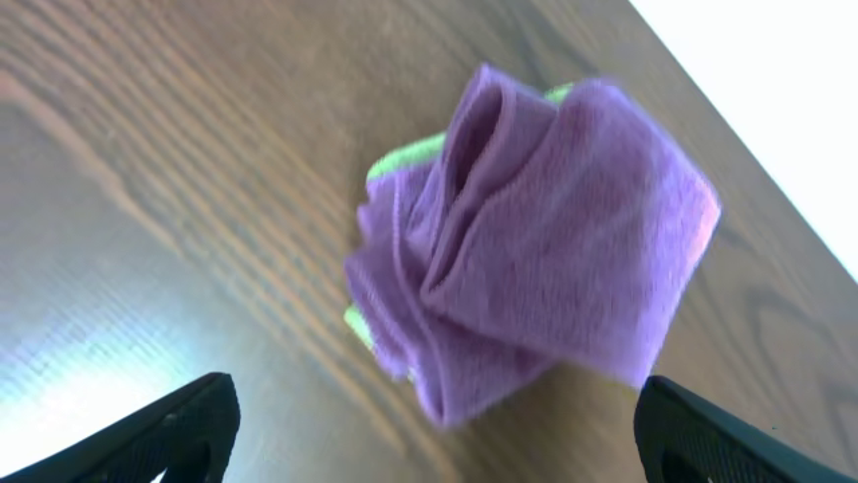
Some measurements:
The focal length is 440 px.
Quick check: fingertips to the lilac cloth near x=519, y=269, along the approach axis, how far?
A) 8.4 cm
B) 16.3 cm
C) 31.7 cm
A

In which lateral direction, left or right, does the lilac cloth near x=519, y=269 sit relative to the gripper?
A) right
B) left
A

